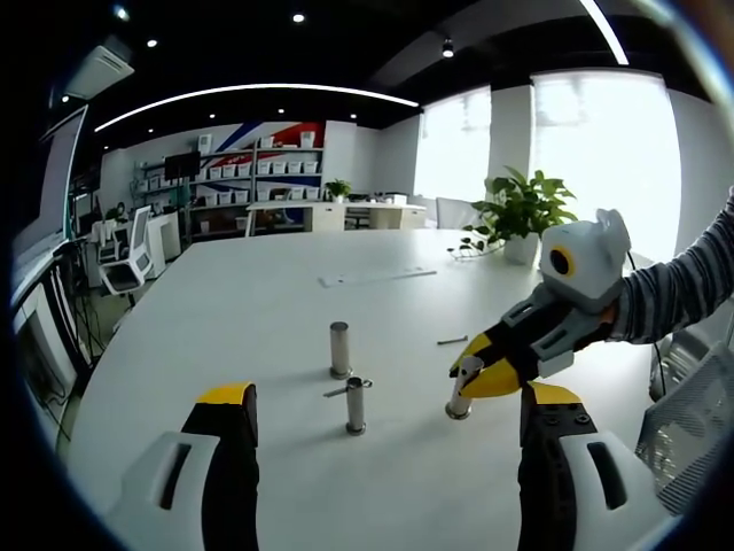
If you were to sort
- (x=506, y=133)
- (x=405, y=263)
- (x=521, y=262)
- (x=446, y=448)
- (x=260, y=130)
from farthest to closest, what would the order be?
(x=260, y=130), (x=506, y=133), (x=521, y=262), (x=405, y=263), (x=446, y=448)

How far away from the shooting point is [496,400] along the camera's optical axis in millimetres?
227

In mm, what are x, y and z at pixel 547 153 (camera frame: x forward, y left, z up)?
(1976, -1839, 1419)

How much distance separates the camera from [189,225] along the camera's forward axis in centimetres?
379.6

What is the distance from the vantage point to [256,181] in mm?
4294

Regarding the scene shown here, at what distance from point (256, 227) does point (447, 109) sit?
13.165 ft

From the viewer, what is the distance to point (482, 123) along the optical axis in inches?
108.13

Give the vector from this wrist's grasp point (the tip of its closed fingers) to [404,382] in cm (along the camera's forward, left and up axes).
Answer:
(14.1, -2.1, -5.7)

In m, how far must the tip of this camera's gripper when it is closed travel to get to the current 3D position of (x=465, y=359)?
0.102

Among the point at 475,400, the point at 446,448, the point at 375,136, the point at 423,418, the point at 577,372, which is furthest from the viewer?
the point at 375,136

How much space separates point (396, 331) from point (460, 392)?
0.186 meters

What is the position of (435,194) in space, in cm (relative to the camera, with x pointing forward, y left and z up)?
(389.2, -89.0, 145.8)

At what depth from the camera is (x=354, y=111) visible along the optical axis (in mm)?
4683

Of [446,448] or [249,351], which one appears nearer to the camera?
[446,448]

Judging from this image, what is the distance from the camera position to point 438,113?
11.484 ft

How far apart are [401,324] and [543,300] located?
0.741ft

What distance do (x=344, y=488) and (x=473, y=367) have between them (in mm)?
143

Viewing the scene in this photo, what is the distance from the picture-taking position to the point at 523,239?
0.763 metres

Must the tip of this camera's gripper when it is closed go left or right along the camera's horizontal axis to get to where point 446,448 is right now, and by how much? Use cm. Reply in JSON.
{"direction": "right", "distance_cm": 5.3}

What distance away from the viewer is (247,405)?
78mm

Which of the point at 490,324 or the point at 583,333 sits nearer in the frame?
the point at 583,333

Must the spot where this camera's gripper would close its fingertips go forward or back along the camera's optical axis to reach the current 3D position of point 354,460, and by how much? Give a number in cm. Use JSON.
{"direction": "forward", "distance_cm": 4.4}

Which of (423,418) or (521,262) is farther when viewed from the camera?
(521,262)

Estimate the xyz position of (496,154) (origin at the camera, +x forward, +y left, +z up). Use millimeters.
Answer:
(2530, -1426, 1587)

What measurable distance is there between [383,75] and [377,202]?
234.4 centimetres

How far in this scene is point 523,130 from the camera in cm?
209.6

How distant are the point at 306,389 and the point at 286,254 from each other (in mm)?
543
